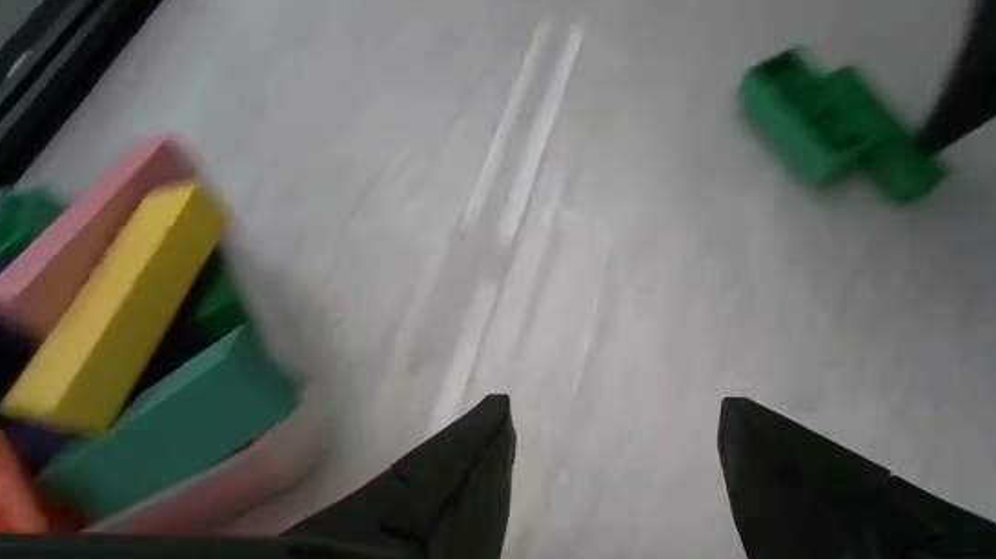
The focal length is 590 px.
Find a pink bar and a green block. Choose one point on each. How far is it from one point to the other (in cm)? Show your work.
Pink bar: at (28, 295), depth ≈ 15.9 cm
Green block: at (226, 396), depth ≈ 15.4 cm
Offset across the image ≈ 6.3 cm
Depth offset = 15.9 - 15.4 = 0.5 cm
Straight-line distance = sqrt(offset across the image^2 + depth offset^2) = sqrt(6.3^2 + 0.5^2) = 6.3 cm
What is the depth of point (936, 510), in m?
0.064
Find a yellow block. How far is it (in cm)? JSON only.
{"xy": [77, 381], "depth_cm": 14.8}
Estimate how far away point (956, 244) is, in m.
0.271
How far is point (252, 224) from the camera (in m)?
0.271
